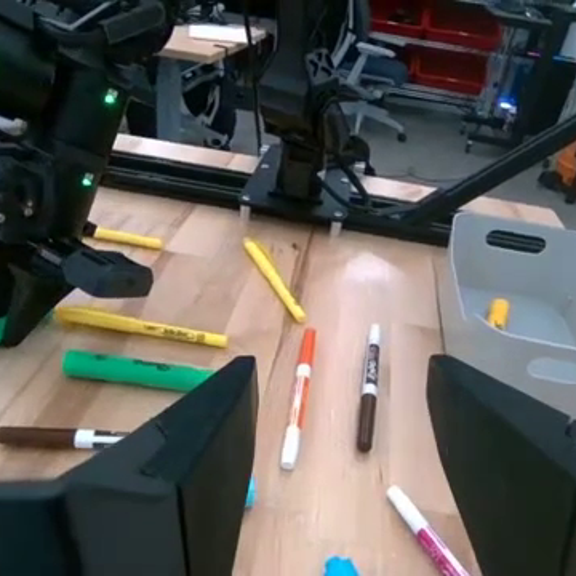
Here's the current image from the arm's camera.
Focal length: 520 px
Moving sideways at a steady speed, the yellow marker seen at [74, 314] would exit the picture quickest by heading which way, right or left?
[a] right
[b] left
b
Would a leftward sideways sweep of the gripper, in the camera's view, be the direction that could clip the pink marker seen at [436, 544]?
[a] no
[b] yes
a
Which direction in the camera image, left or right, would you advise sending the gripper so it ends up nearer the yellow marker seen at [74, 314]?
[a] right
[b] left
b
Viewed upside down, would the pink marker seen at [436, 544] look lower in the photo than the yellow marker seen at [74, 314]?
[a] no
[b] yes
a
If the image is split into two equal columns numbered 0 and 1 from the right, which holds the pink marker seen at [436, 544], column 0 or column 1?
[a] column 0
[b] column 1
a
